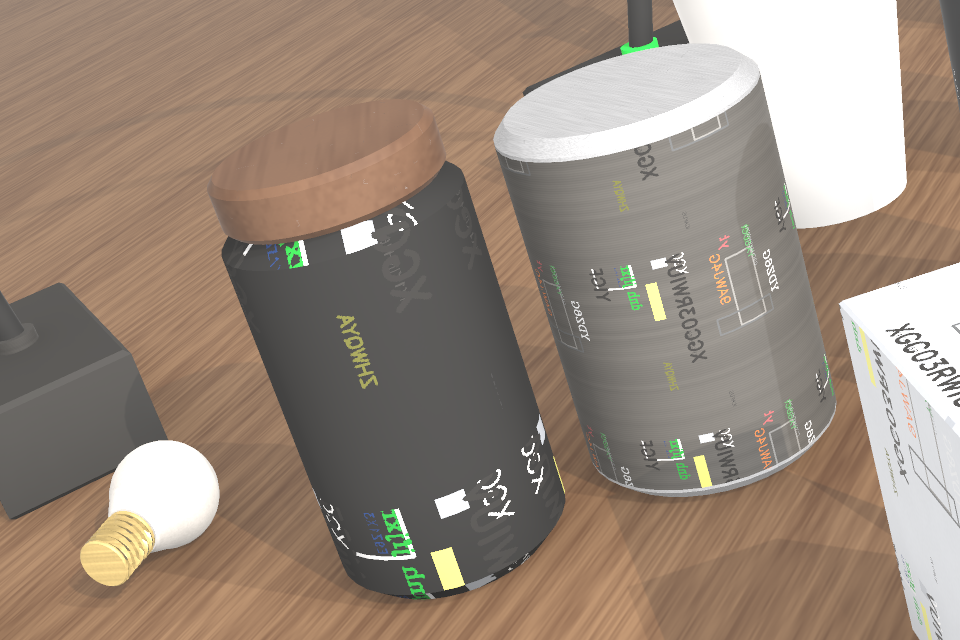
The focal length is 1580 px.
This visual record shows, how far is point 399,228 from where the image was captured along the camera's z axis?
0.39m

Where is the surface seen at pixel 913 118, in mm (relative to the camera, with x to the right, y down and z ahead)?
(179, -83, 654)

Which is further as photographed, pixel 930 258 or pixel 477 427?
pixel 930 258

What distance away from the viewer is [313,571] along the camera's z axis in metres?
0.47

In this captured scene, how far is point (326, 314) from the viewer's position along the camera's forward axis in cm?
39.3

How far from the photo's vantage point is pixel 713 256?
409 millimetres

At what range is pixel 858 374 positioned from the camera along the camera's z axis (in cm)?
33.2

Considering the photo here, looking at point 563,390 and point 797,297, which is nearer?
point 797,297

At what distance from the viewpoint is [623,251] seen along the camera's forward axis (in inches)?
16.07

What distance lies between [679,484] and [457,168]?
0.11m

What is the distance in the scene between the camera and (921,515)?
0.32 m

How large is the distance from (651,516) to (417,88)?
1.775 ft

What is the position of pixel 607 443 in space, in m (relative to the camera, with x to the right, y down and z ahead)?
(0.036, 0.035, 0.446)

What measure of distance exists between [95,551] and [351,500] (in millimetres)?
97

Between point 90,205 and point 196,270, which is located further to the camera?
point 90,205

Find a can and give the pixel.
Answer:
(670,267)

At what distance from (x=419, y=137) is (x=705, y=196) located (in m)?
0.07

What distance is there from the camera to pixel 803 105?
557mm
